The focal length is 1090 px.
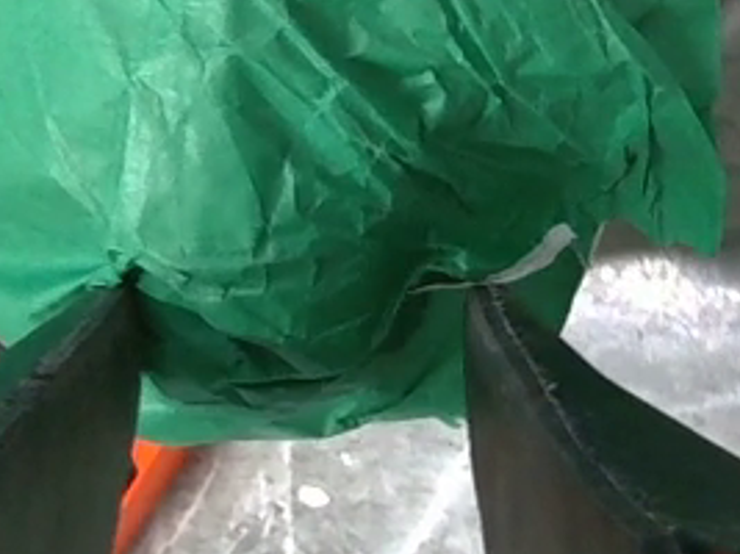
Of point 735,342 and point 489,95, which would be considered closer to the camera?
point 489,95

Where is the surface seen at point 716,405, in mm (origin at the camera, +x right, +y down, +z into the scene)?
(64, 23, 206)

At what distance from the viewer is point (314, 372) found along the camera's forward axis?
140 mm

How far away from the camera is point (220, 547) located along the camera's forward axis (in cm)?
28.4

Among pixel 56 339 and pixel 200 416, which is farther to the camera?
pixel 200 416

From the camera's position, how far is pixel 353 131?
0.398ft

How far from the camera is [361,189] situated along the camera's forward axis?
0.407 feet

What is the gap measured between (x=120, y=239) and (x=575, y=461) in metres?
0.065

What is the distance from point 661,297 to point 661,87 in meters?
0.086

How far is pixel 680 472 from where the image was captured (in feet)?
0.279

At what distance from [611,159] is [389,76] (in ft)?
0.102

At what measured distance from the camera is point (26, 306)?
0.491 ft

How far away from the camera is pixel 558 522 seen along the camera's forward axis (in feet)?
0.276

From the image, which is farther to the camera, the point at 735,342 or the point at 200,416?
the point at 735,342

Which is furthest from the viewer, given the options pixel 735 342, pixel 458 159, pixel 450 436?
pixel 450 436

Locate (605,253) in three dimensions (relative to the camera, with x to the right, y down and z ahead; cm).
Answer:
(4.5, -0.5, 21.0)

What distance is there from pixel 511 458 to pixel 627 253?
111 mm

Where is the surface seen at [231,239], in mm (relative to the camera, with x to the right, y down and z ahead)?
(-16, -4, 124)

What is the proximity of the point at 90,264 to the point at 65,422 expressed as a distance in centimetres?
3.5

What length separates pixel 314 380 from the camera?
0.472ft

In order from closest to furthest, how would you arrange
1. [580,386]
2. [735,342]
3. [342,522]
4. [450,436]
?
[580,386]
[735,342]
[450,436]
[342,522]

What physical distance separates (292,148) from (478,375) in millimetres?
35

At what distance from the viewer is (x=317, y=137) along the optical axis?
0.122 metres
